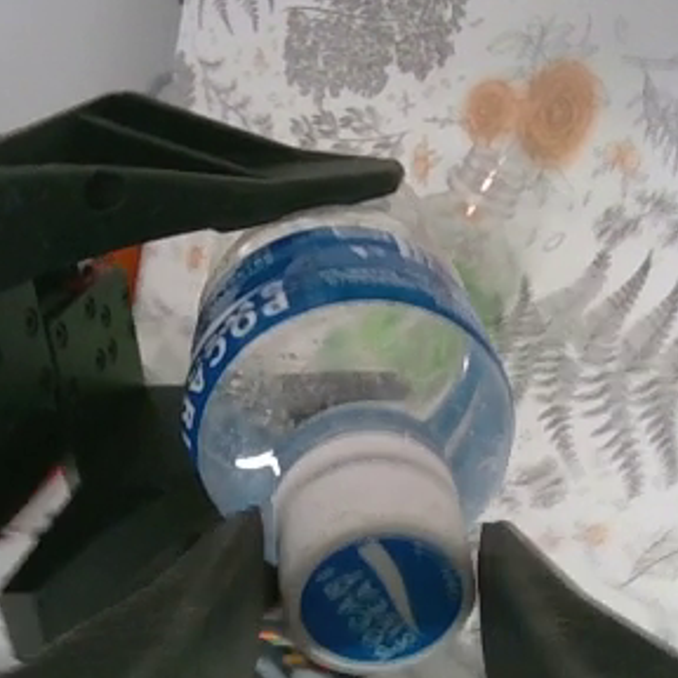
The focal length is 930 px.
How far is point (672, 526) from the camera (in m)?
0.377
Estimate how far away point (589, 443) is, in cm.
40.6
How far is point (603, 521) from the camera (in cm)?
40.2
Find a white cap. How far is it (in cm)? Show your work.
Pixel: (368, 523)
Edge pixels: (352, 435), (391, 667)
Span in the image = sqrt((391 - 352)**2 + (667 - 435)**2) = 235 px
Actual span ~ 3.6 cm
Depth = focal length * actual span / span in the image = 930 * 3.6 / 235 = 14.2 cm
